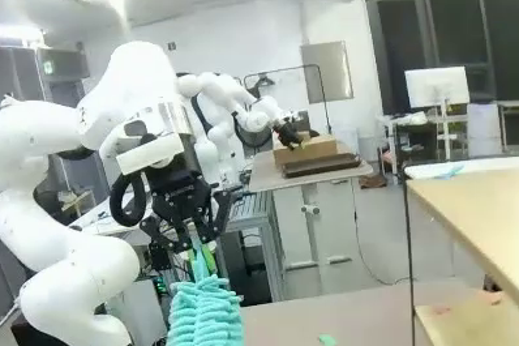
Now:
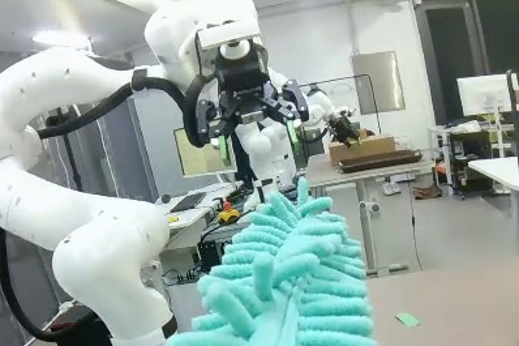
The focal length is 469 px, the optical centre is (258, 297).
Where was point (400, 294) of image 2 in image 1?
[325, 316]
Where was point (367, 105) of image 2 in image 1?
[315, 94]
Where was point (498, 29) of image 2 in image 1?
[449, 20]
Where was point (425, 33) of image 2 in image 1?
[376, 24]
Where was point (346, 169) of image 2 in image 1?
[288, 174]
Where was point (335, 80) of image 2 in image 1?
[284, 69]
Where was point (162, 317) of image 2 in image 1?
[120, 345]
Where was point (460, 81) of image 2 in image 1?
[409, 73]
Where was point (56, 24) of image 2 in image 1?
[10, 19]
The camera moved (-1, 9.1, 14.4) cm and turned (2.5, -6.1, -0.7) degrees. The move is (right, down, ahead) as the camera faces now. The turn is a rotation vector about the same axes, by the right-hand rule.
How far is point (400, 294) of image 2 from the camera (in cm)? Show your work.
Same point in image 1: (325, 316)
Lens distortion: too large to triangulate
Estimated depth ≈ 82.2 cm
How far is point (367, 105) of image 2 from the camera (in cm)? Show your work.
Same point in image 1: (315, 94)
Lens distortion: too large to triangulate
Estimated depth ≈ 598.7 cm
